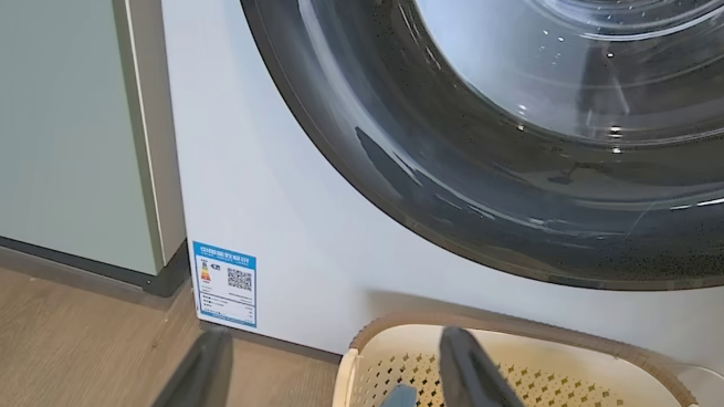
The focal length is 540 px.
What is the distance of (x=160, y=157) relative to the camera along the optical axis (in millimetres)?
486

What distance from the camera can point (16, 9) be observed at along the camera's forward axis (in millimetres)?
407

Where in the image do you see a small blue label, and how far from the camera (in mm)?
(227, 284), 549 mm

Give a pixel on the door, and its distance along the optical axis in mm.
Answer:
(406, 176), 380 mm

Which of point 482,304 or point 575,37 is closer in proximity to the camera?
point 575,37

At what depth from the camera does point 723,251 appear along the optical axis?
0.354 meters

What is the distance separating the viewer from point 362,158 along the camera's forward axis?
0.377m

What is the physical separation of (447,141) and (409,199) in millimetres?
48

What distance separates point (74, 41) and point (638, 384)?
54.1 centimetres

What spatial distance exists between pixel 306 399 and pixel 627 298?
330mm

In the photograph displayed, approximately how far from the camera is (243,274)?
0.535 metres

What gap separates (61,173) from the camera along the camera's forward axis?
50.4 centimetres

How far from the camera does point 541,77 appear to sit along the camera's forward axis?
1.199ft

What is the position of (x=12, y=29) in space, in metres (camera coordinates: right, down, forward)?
(-0.272, -0.136, 0.419)

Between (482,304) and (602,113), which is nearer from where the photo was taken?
(602,113)

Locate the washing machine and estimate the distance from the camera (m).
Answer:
(294, 208), 0.465 m

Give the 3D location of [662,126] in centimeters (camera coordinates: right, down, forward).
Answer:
(19.5, -4.9, 36.4)

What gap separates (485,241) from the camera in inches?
15.49

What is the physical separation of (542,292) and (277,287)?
0.814 feet
